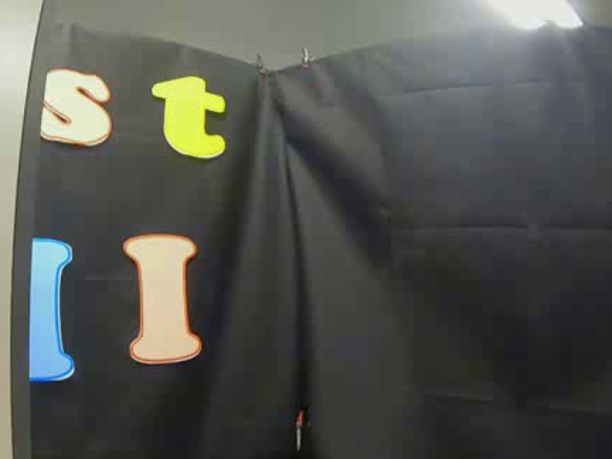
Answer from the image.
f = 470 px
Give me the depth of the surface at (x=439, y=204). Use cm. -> I'd estimate 91.3 cm.
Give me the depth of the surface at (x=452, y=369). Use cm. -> I'd estimate 79.9 cm.
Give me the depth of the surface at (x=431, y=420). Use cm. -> I'd estimate 78.3 cm.
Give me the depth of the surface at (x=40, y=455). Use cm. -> I'd estimate 74.3 cm.
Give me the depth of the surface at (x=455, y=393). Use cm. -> I'd estimate 78.3 cm.
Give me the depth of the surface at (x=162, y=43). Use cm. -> I'd estimate 124.3 cm.
